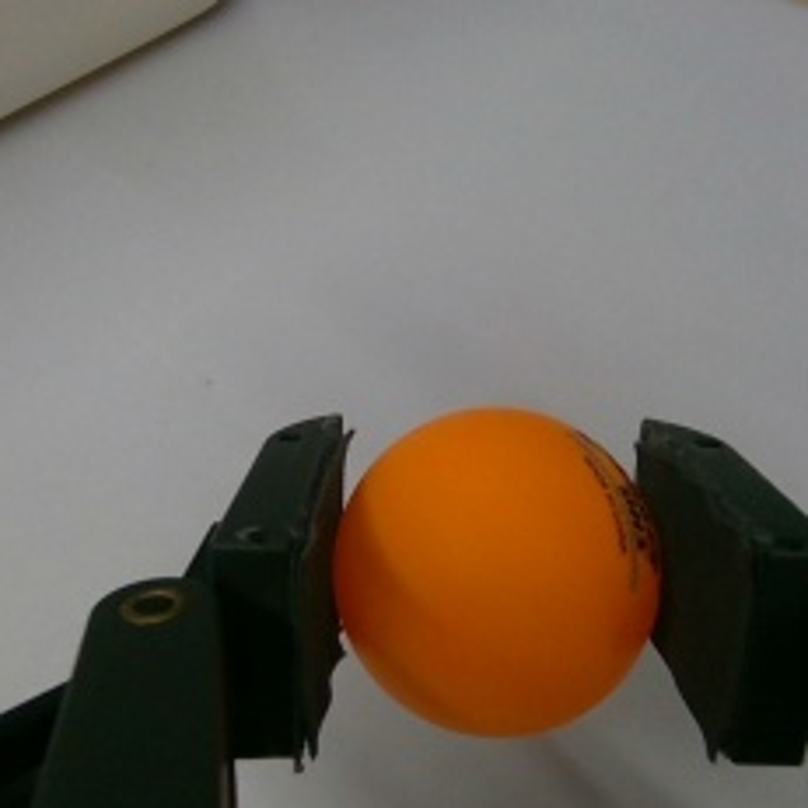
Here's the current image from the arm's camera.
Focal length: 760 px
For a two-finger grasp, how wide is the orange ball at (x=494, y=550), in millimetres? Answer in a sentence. The orange ball at (x=494, y=550) is roughly 33 mm across.
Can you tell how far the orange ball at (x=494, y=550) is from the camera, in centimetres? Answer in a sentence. Along the camera's viewing axis, the orange ball at (x=494, y=550) is 7.0 cm out.
